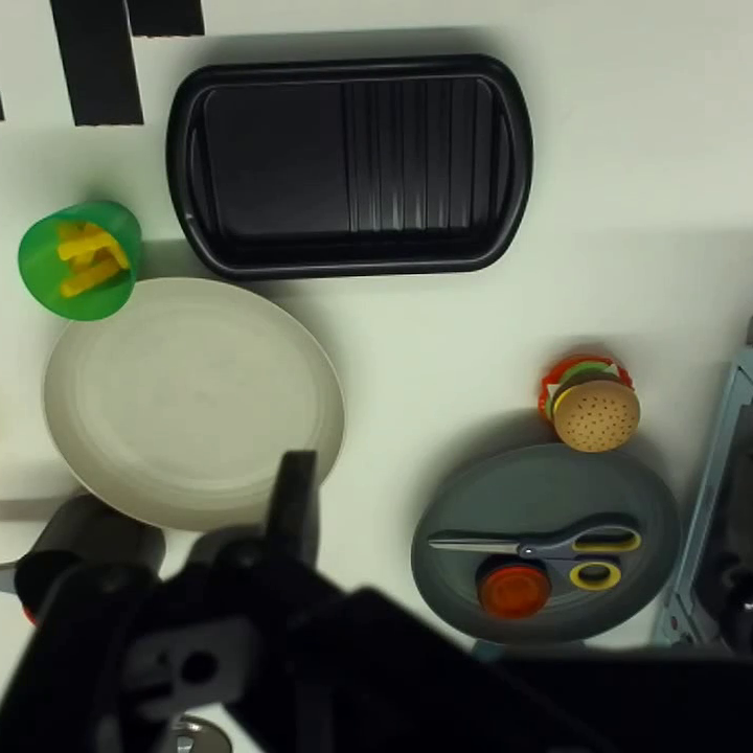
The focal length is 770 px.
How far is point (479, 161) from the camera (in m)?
0.556
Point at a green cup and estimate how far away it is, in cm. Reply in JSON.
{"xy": [41, 263], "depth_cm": 53.3}
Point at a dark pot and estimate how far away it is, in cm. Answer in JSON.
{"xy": [104, 533], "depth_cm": 66.6}
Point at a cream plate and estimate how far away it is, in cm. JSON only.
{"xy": [192, 402], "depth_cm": 66.2}
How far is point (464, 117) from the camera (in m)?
0.542
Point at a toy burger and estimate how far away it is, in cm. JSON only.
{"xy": [590, 402], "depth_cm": 60.2}
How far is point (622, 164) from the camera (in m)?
0.564
